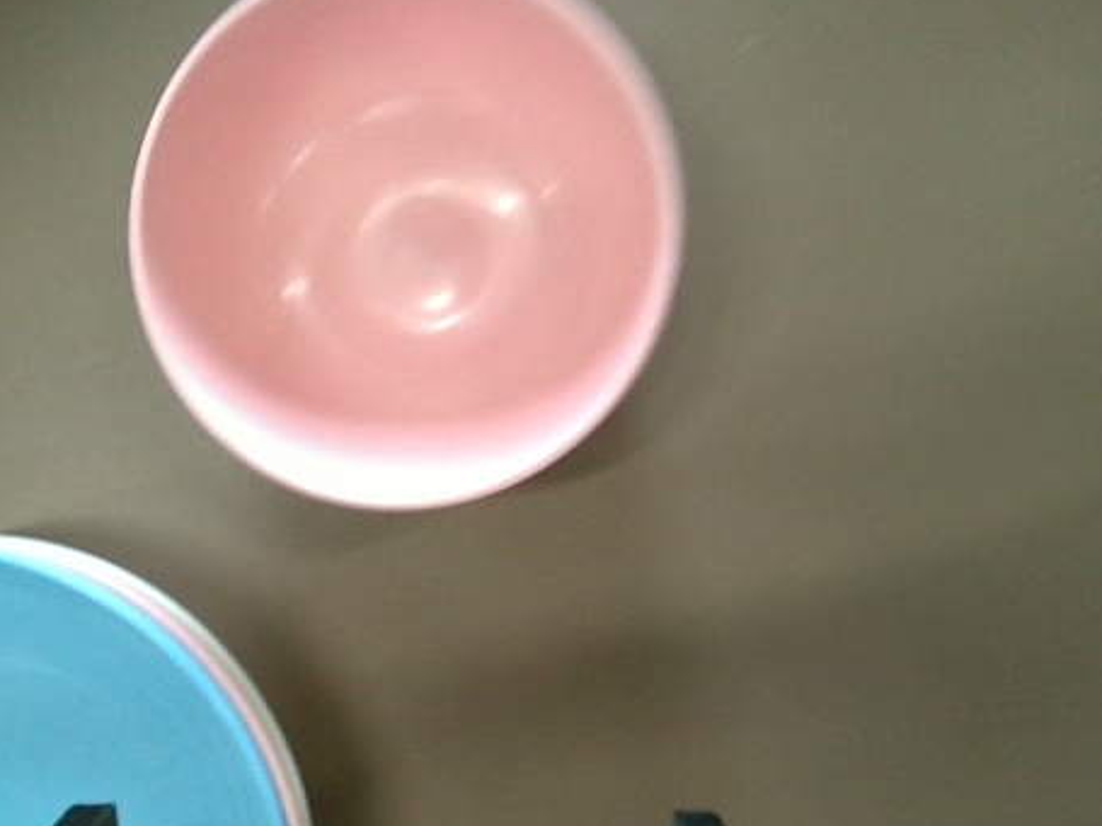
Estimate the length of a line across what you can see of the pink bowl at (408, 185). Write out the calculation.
Real size ≈ 13.6 cm
Edge pixels: (131, 222), (681, 222)
Size in pixels = 681 - 131 = 550 px
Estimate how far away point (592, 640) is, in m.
0.29
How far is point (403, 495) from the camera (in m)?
0.23
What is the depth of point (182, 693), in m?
0.28
